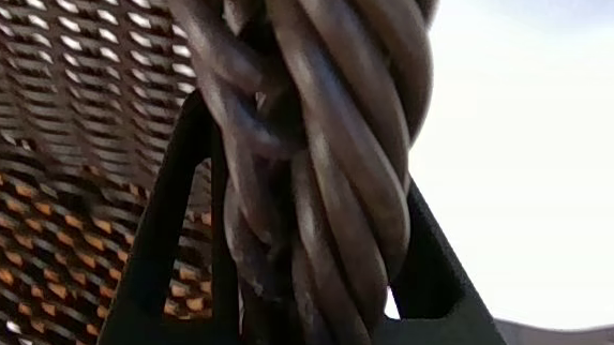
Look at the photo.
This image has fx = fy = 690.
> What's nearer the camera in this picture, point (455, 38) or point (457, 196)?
point (455, 38)
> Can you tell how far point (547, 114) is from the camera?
about 37.1 cm
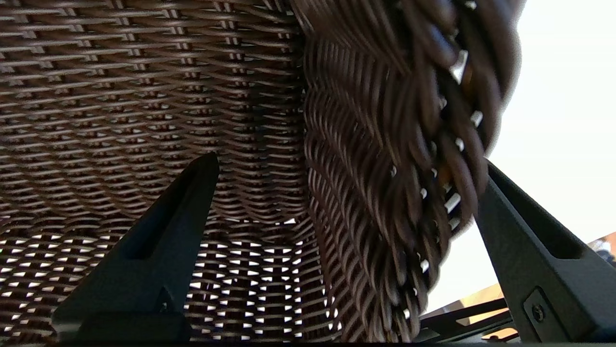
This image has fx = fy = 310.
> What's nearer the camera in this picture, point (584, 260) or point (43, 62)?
point (584, 260)
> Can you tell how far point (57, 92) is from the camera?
about 16.2 cm
